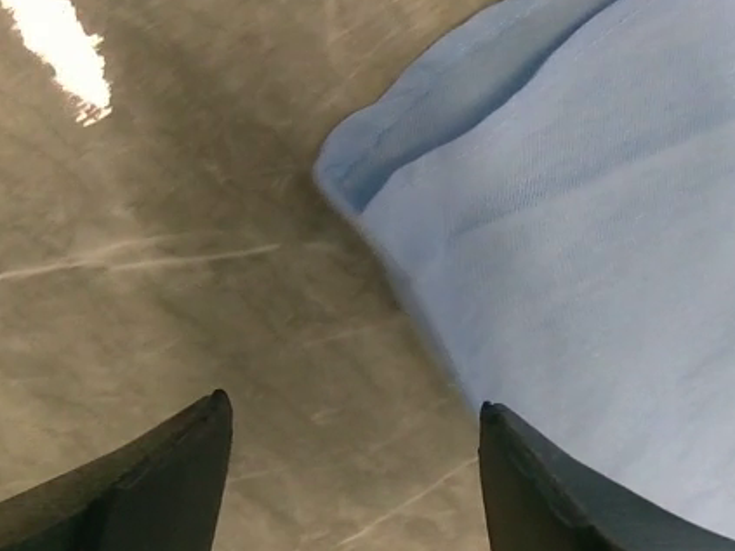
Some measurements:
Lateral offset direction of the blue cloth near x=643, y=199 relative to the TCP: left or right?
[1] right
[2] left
[1] right
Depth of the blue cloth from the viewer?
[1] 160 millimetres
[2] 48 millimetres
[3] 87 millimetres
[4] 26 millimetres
[1] 160 millimetres
